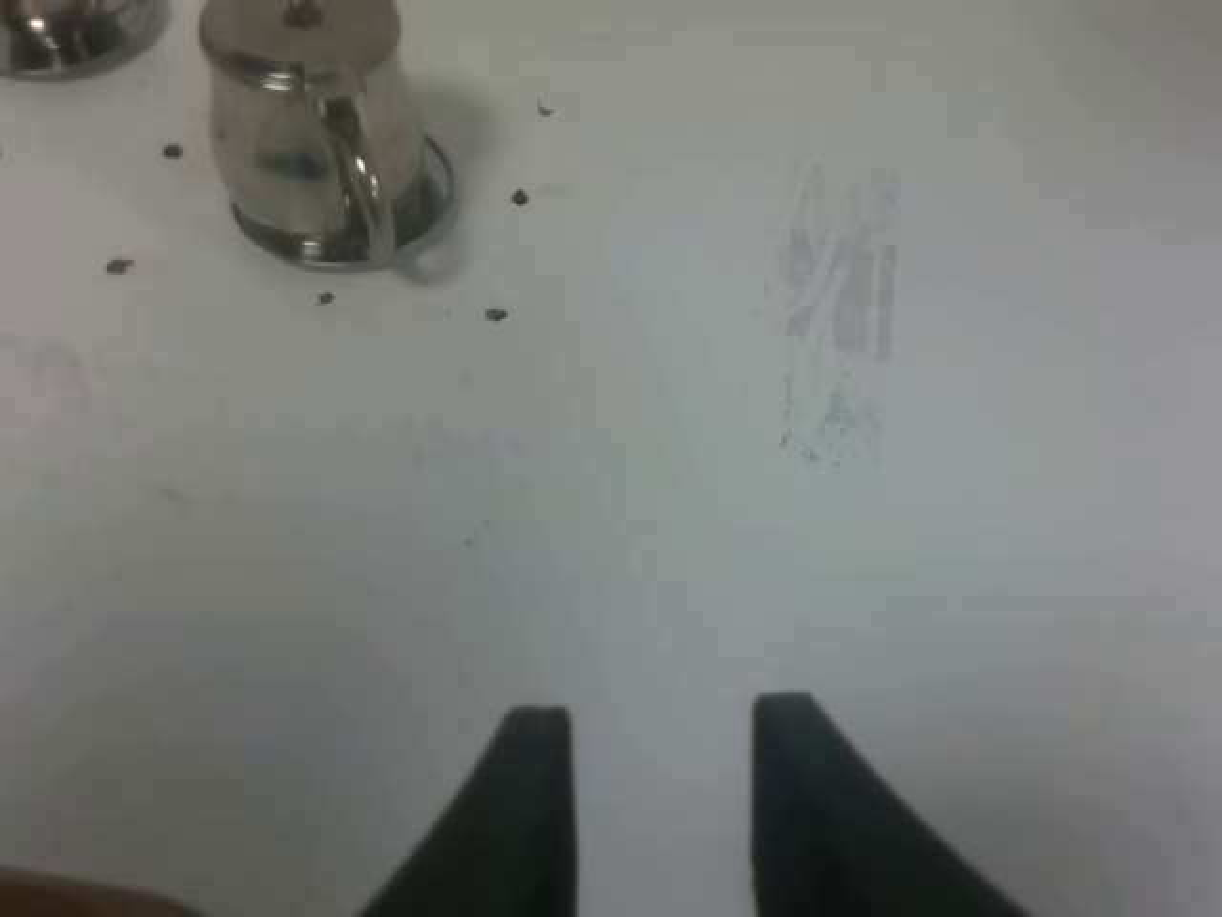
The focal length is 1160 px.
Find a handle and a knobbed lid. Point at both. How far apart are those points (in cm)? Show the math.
Handle: at (367, 199), depth ≈ 43.5 cm
Knobbed lid: at (273, 42), depth ≈ 42.0 cm
Difference across the image ≈ 6.0 cm
Depth difference = 43.5 − 42.0 = 1.5 cm
Straight-line distance = √(difference across the image² + depth difference²) = √(6.0² + 1.5²) = 6.2 cm
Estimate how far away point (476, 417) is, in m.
0.445
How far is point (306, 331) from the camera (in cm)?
46.8
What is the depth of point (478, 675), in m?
0.383
